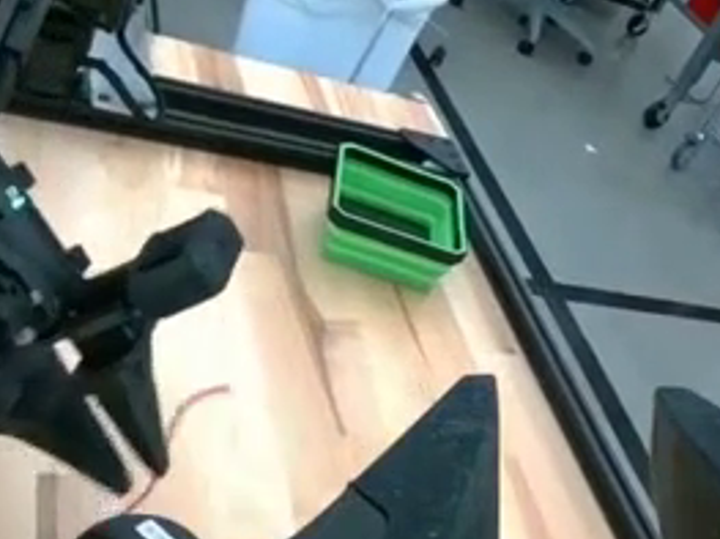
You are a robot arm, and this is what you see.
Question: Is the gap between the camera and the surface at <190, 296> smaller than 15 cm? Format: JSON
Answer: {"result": false}

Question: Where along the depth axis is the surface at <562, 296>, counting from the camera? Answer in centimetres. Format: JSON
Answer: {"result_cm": 230.0}

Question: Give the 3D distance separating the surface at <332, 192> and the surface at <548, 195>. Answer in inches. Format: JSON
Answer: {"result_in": 83.1}

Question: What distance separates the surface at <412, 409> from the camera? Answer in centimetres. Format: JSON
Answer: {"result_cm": 61.6}

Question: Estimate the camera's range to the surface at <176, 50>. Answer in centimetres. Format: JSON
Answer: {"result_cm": 87.3}

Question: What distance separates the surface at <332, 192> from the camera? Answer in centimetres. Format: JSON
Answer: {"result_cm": 69.2}

